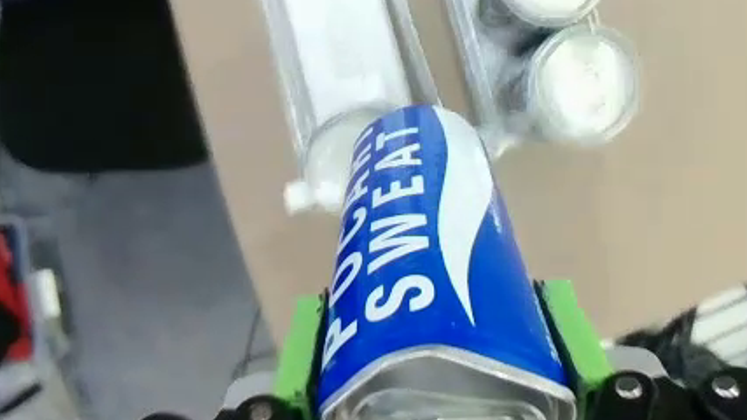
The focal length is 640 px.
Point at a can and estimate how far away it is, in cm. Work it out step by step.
Position in the image: (571, 93)
Endpoints: (567, 28), (567, 140)
Apparent size = 140 - 28 = 112 px
Real size ≈ 5.3 cm
Depth = focal length · real size / apparent size = 640 · 5.3 / 112 = 30.3 cm
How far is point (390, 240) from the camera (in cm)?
13.3
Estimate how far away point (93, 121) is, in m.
0.937
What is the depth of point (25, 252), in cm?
121.8
